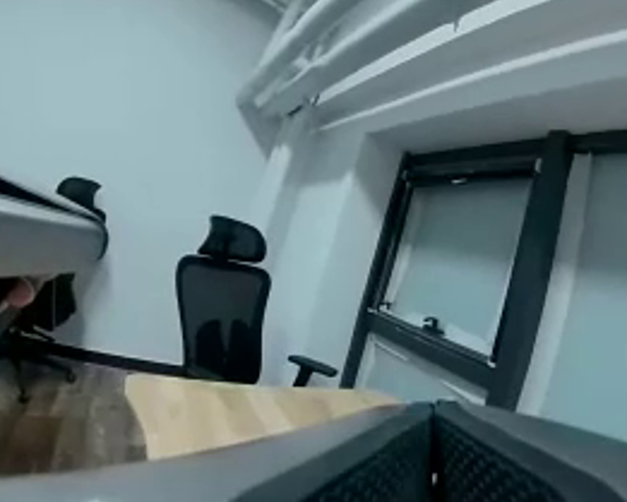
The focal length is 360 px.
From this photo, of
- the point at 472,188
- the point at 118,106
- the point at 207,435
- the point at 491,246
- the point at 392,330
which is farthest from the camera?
the point at 118,106

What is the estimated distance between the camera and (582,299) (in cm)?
88.8

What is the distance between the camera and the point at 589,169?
0.924m

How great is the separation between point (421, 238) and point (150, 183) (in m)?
1.606

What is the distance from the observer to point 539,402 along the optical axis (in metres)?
0.941

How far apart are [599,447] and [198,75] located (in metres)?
2.503

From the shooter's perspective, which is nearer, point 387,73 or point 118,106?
point 387,73

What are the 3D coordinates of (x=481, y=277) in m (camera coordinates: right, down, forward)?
(0.637, 0.112, 1.285)

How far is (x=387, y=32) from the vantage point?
1.090 metres

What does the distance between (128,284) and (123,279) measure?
4.0 cm

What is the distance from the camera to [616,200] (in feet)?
2.736

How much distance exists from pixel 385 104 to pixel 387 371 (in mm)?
1244

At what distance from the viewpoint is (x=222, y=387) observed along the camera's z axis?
0.951 m

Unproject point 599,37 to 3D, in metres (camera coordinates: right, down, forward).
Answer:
(0.710, -0.571, 0.642)

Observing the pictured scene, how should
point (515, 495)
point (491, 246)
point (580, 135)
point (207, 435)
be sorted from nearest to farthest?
point (515, 495) → point (207, 435) → point (580, 135) → point (491, 246)

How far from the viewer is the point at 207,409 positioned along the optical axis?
0.817m

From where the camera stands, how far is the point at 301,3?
210.1 centimetres

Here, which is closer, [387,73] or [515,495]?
[515,495]

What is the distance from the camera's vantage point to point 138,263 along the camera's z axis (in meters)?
2.227

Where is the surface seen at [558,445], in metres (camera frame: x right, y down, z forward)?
(0.052, 0.047, 0.064)

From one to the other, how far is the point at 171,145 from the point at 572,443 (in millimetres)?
2406

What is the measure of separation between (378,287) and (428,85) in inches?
38.93

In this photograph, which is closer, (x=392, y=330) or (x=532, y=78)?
(x=532, y=78)
